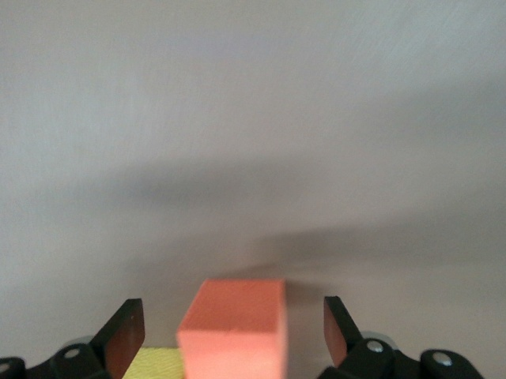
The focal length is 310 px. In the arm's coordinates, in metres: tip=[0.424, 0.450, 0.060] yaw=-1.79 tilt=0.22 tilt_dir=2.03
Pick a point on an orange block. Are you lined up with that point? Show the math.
Orange block: at (232, 328)
Where the gripper would land: (253, 251)
Gap right in the picture ≈ -0.003 m
Gap up in the picture ≈ -0.020 m
Picture right, in the arm's axes = (cos(yaw), sin(yaw)) = (cos(-1.79), sin(-1.79)) = (-0.217, -0.976)
Picture up, in the arm's axes = (-sin(yaw), cos(yaw)) = (0.976, -0.217)
Move = gap right × picture right + gap up × picture up = -0.003 × (-0.217, -0.976) + (-0.020) × (0.976, -0.217) = (-0.019, 0.007) m
Target = tip + move = (0.424, 0.450) + (-0.019, 0.007) = (0.405, 0.457) m
Distance to move = √((-0.019)² + 0.007²) = 0.02025 m
Lined up (within 0.02 m)? 0.02025 ≥ 0.02, so no
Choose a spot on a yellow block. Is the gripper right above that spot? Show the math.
Yellow block: at (153, 362)
Where the gripper would land: (253, 251)
Gap right in the picture ≈ -0.080 m
Gap up in the picture ≈ -0.096 m
Picture right, in the arm's axes = (cos(yaw), sin(yaw)) = (cos(-1.79), sin(-1.79)) = (-0.217, -0.976)
Picture up, in the arm's axes = (-sin(yaw), cos(yaw)) = (0.976, -0.217)
Move = gap right × picture right + gap up × picture up = -0.080 × (-0.217, -0.976) + (-0.096) × (0.976, -0.217) = (-0.076, 0.099) m
Target = tip + move = (0.424, 0.450) + (-0.076, 0.099) = (0.348, 0.549) m
Distance to move = √((-0.076)² + 0.099²) = 0.125 m
Lined up (within 0.02 m)? 0.125 ≥ 0.02, so no
